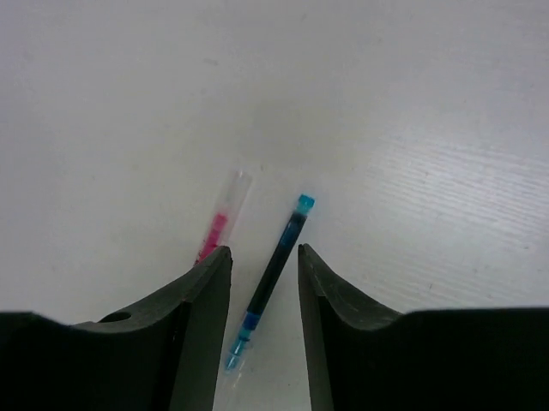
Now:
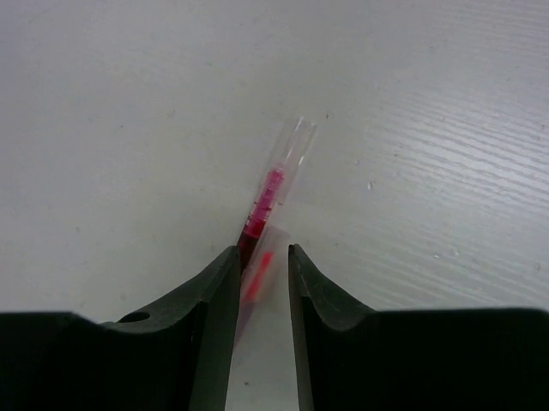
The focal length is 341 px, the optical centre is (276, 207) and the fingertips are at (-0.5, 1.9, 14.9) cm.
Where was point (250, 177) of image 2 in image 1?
[199, 220]
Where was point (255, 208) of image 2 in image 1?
[204, 245]
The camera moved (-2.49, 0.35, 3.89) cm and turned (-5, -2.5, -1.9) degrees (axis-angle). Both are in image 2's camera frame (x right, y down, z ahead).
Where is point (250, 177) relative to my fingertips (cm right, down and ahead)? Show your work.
Same point in image 1: (199, 220)
Lens distortion: small
Without the rotation = (199, 220) rotated by (5, 2.5, 1.9) degrees = (215, 188)
Parallax in x = 215 − 250 = -35 px
Pixels from centre = 215 − 276 = -61 px
Depth = (focal length × move right − pixels from centre × move ahead) ÷ parallax = (341 × (-2.49) − (-61) × 3.89) ÷ (-35) = (-849.09 − (-237.29)) ÷ (-35) = -611.8 ÷ (-35) = 17.5 cm
Right of the camera = (x − centre x) × depth ÷ focal length = (250 − 276) × 17.5 ÷ 341 = -1.3 cm
Down from the camera = (y − centre y) × depth ÷ focal length = (177 − 207) × 17.5 ÷ 341 = -1.5 cm
Offset = (right, down, depth) − fingertips = (-1.3, -1.5, 17.5) − (-0.5, 1.9, 14.9) = (-0.8, -3.4, 2.6) cm
Would the fingertips close on that exact spot? no
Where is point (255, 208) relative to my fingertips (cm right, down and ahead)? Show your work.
Same point in image 1: (204, 245)
Lens distortion: small
Without the rotation = (204, 245) rotated by (5, 2.5, 1.9) degrees = (219, 213)
Parallax in x = 219 − 255 = -36 px
Pixels from centre = 219 − 276 = -57 px
Depth = (focal length × move right − pixels from centre × move ahead) ÷ parallax = (341 × (-2.49) − (-57) × 3.89) ÷ (-36) = (-849.09 − (-221.73)) ÷ (-36) = -627.36 ÷ (-36) = 17.4 cm
Right of the camera = (x − centre x) × depth ÷ focal length = (255 − 276) × 17.4 ÷ 341 = -1.1 cm
Down from the camera = (y − centre y) × depth ÷ focal length = (208 − 207) × 17.4 ÷ 341 = 0.1 cm
Offset = (right, down, depth) − fingertips = (-1.1, 0.1, 17.4) − (-0.5, 1.9, 14.9) = (-0.6, -1.8, 2.5) cm
Would the fingertips close on that exact spot? no
